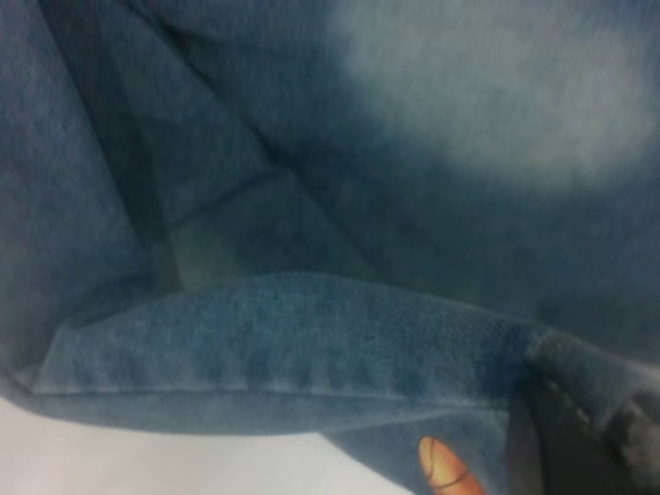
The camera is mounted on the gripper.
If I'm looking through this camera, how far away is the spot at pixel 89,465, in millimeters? 361 millimeters
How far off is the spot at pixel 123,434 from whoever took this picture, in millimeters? 358 millimeters
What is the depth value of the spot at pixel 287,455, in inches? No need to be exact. 13 inches
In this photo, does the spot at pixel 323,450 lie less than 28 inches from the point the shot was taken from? yes
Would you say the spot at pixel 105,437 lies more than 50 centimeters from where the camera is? no
